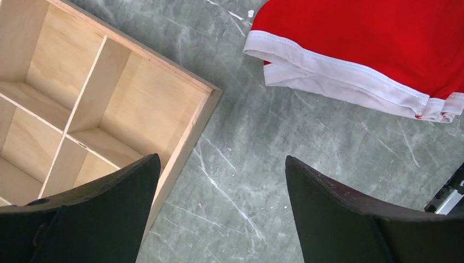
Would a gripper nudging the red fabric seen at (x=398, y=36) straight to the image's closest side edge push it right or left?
Right.
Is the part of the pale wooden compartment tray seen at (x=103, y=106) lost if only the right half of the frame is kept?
Yes.
